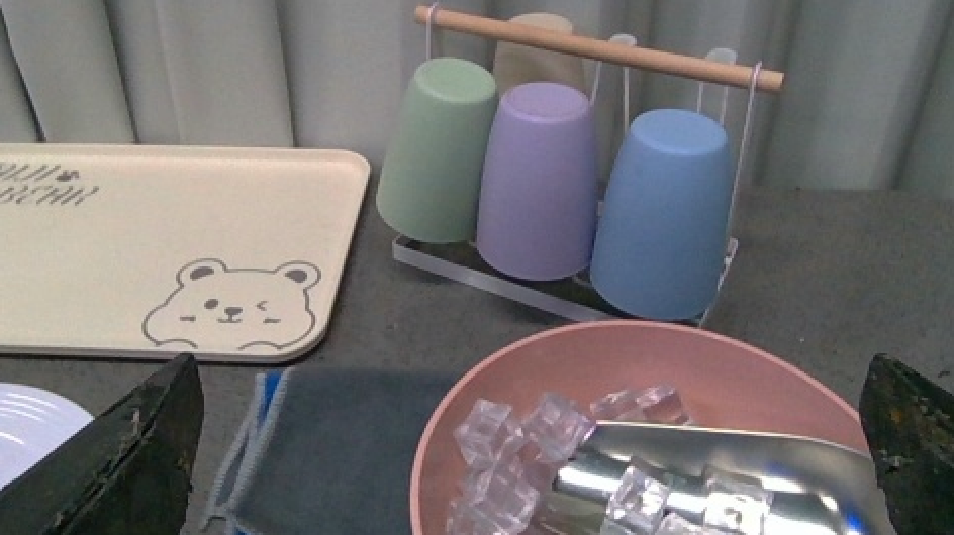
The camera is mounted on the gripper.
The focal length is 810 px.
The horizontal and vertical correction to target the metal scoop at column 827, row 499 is 136mm to the right and 183mm down.
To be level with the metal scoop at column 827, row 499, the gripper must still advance 130mm.
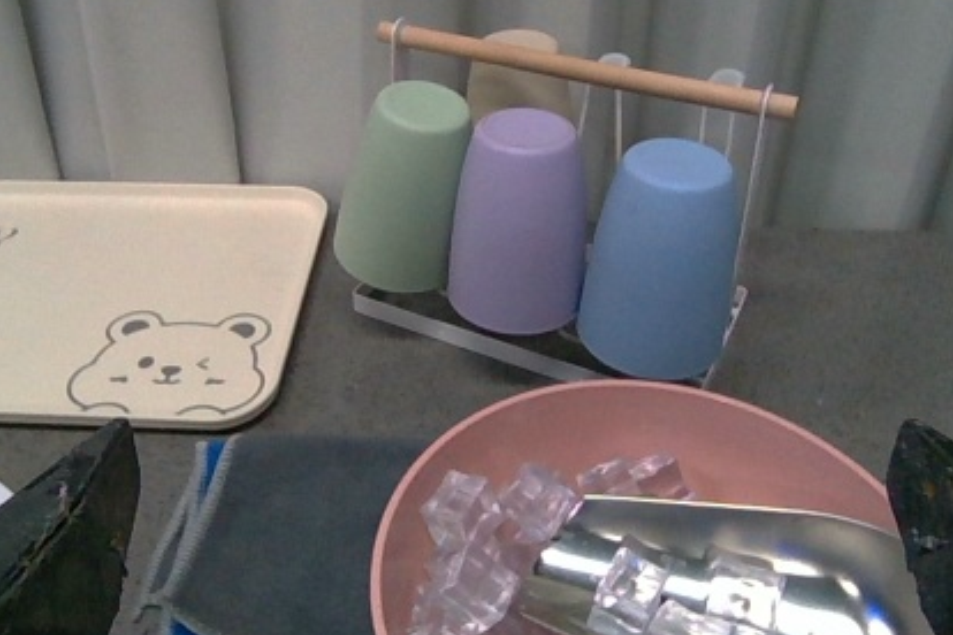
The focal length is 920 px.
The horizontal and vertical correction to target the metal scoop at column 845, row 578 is 135mm to the right and 182mm down.
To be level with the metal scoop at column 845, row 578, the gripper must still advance 132mm.
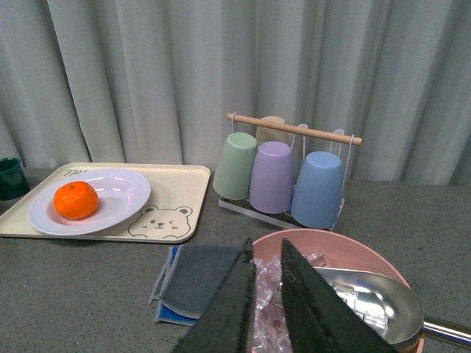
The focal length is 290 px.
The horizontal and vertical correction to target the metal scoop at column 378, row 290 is 143mm to the right and 186mm down.
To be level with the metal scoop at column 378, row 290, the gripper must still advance 134mm.
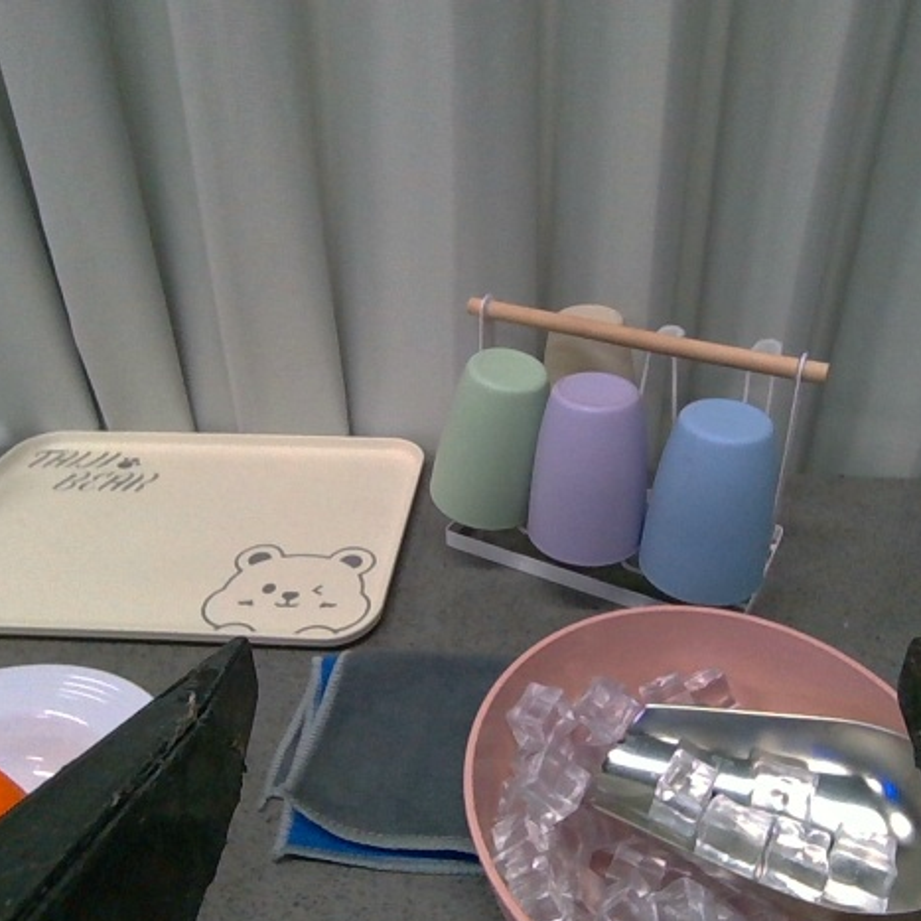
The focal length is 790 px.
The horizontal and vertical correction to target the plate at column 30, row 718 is 267mm to the left and 258mm down.
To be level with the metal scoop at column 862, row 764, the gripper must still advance 136mm.
